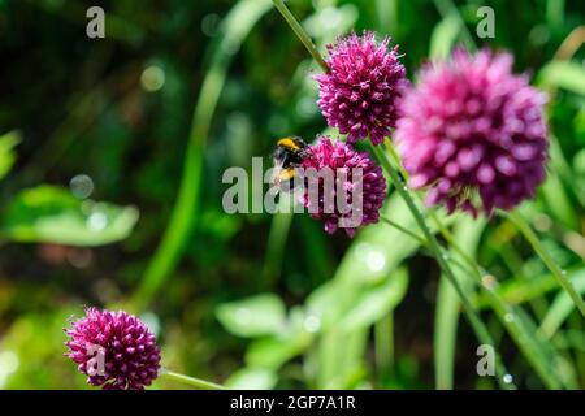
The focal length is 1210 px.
Question: Which is closer to the camera if you compare the green leaf located at (x=254, y=316) and the magenta flower globe located at (x=473, y=134)?
1. the magenta flower globe
2. the green leaf
Answer: 1. the magenta flower globe

Question: I'd like the distance from the camera to point (x=12, y=33).
1. 2.939 meters
2. 6.223 meters
3. 1.388 meters
4. 0.655 meters
Answer: 4. 0.655 meters

Question: How far off is the green stem located at (x=442, y=263) from whoever took this picture?
1. 0.308 meters
2. 0.454 meters
Answer: 1. 0.308 meters

Question: Depth estimate for the bumblebee located at (x=287, y=159), please.
1. 0.143 meters
2. 0.212 meters
3. 0.315 meters
4. 0.467 meters
Answer: 3. 0.315 meters

Question: Compare point (x=33, y=120) with point (x=286, y=169): which one is closer to the camera?
1. point (x=33, y=120)
2. point (x=286, y=169)
Answer: 2. point (x=286, y=169)

Question: Determine the distance from the green stem located at (x=442, y=263) to point (x=519, y=176).
1. 0.035 meters
2. 0.058 meters
Answer: 2. 0.058 meters

